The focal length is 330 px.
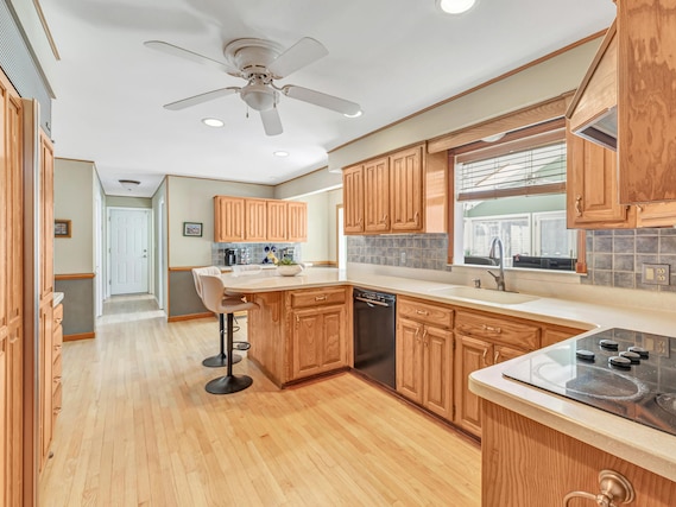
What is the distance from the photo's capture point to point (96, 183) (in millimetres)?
5511

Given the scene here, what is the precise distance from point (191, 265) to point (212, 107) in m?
3.56

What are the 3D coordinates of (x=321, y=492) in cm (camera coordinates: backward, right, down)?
(-175, -9, 126)

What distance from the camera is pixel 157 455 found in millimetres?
2085

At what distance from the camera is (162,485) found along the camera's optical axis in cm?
183

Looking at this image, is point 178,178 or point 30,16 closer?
point 30,16

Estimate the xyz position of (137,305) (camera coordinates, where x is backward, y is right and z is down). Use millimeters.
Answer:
(-6913, -4087, 1063)

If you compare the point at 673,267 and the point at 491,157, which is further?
the point at 491,157

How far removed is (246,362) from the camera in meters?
3.62

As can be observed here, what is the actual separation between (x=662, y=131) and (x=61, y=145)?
17.2ft

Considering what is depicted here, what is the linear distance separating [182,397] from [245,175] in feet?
12.6

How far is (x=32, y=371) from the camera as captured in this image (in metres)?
1.43

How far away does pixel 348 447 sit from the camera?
6.98 ft

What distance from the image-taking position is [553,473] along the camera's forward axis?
79 centimetres

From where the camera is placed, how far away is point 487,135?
2.50m

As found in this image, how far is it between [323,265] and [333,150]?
3.59m

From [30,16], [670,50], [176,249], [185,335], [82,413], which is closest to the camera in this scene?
[670,50]

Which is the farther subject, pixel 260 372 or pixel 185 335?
pixel 185 335

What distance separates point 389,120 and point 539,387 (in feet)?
9.35

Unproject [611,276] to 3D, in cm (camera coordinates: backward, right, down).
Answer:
(-200, 169, 14)

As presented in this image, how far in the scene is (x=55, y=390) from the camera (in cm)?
221

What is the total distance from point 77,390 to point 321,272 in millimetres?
2521

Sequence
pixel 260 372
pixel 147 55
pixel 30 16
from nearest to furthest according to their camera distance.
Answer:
pixel 30 16
pixel 147 55
pixel 260 372
